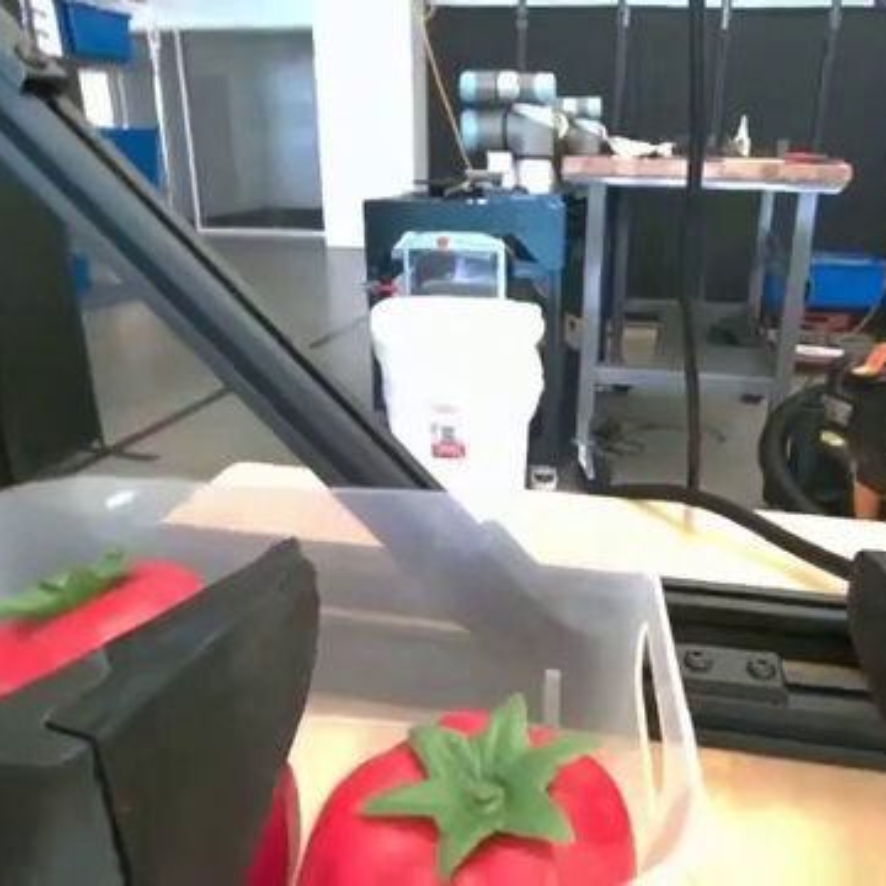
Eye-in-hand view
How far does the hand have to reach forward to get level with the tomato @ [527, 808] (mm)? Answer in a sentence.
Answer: The approach depth from the fingertips to the tomato @ [527, 808] is about 18 mm.
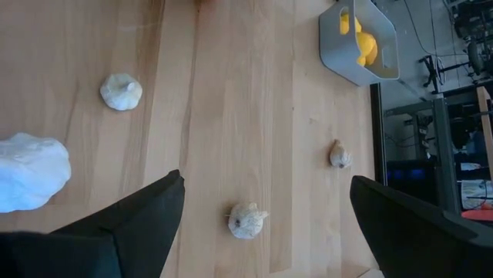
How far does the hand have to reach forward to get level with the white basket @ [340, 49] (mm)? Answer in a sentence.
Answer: The approach depth from the fingertips to the white basket @ [340, 49] is about 408 mm.
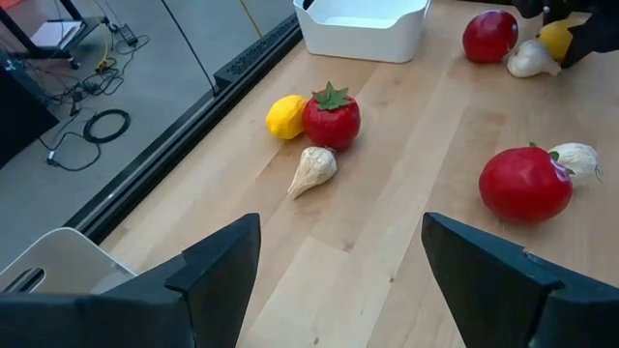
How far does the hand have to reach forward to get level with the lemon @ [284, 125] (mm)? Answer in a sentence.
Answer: The approach depth from the fingertips to the lemon @ [284, 125] is about 282 mm.
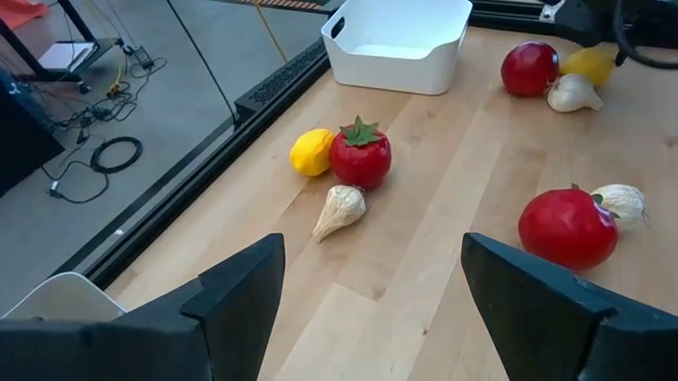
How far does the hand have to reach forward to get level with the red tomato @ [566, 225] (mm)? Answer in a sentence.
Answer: The approach depth from the fingertips to the red tomato @ [566, 225] is about 146 mm.
